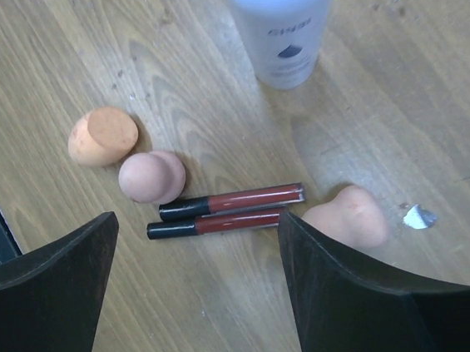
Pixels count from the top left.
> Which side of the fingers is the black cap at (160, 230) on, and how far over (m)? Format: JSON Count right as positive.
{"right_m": -0.030}
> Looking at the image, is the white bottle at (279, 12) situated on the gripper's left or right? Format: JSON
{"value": "right"}
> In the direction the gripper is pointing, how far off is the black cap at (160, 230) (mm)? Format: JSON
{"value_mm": 44}
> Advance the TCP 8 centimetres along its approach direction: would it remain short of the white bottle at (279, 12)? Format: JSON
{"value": false}
